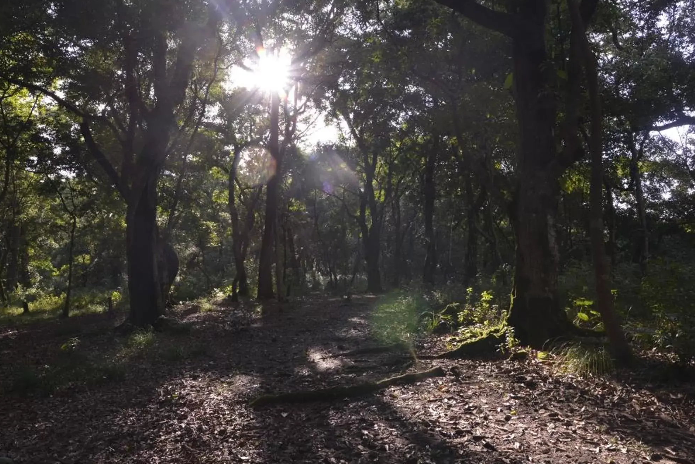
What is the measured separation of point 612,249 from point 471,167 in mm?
9303

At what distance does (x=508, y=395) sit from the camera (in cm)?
655

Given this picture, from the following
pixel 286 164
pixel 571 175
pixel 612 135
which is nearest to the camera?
pixel 571 175

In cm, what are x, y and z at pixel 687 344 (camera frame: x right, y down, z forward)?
(389, 127, 656)

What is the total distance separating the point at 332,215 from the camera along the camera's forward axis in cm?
4513

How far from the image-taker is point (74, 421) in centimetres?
711

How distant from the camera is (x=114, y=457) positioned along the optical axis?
5.76 metres

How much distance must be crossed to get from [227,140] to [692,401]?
64.5 feet

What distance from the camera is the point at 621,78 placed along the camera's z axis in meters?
16.8

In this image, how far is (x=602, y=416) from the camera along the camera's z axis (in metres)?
5.47

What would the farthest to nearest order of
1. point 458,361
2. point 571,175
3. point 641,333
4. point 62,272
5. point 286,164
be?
1. point 62,272
2. point 286,164
3. point 571,175
4. point 458,361
5. point 641,333

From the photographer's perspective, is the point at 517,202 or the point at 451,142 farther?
the point at 451,142

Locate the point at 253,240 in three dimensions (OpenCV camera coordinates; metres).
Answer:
(-7.07, 0.59, 41.92)

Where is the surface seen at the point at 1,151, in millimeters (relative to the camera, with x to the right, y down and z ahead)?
(-12353, -2890, 19755)

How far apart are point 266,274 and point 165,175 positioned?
6179 millimetres

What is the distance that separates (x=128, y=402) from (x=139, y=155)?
821 cm

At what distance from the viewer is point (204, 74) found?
18603 millimetres

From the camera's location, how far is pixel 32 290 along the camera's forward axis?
36830 mm

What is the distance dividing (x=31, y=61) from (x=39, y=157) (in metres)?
5.22

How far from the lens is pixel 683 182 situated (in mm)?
27852

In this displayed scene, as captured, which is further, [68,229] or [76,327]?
[68,229]

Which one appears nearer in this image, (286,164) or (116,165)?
(116,165)

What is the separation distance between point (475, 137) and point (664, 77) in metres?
5.05
